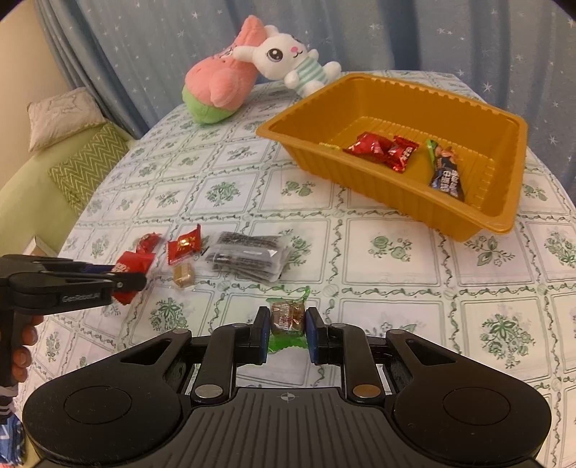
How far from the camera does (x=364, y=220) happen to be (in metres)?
0.253

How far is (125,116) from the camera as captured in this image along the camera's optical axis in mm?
1087

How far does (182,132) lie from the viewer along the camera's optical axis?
51.5cm

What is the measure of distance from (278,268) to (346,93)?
0.283 m

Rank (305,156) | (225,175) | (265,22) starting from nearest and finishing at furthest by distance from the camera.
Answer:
1. (305,156)
2. (225,175)
3. (265,22)

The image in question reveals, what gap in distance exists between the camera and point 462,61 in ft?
1.472

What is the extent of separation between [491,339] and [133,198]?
1.655ft

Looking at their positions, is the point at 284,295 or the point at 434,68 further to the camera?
the point at 434,68

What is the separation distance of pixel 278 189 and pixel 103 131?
47.57 inches

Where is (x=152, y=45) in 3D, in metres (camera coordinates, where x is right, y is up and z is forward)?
(-0.525, 0.793, 0.730)

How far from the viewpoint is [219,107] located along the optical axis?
17.32 inches

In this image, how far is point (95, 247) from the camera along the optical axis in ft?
1.135

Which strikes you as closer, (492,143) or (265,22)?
(492,143)

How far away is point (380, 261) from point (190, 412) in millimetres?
201

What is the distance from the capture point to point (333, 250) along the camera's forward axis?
0.241 meters

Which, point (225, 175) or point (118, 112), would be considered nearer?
point (225, 175)

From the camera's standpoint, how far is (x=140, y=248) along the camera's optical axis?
29.1 centimetres

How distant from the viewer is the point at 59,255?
0.363 metres

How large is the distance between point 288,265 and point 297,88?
0.366m

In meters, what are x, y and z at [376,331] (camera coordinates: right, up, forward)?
(0.066, -0.061, 0.186)

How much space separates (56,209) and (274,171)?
3.992 feet

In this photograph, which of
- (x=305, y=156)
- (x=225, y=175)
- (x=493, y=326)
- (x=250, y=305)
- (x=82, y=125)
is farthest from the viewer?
(x=82, y=125)

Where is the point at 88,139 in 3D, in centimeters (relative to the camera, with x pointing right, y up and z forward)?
(-95.6, 52.6, 95.3)
